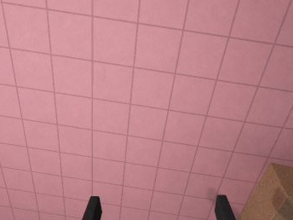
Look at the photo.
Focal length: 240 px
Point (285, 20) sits 0.179 meters from the camera.
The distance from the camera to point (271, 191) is 0.227 meters.
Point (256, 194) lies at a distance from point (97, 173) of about 0.176 meters.
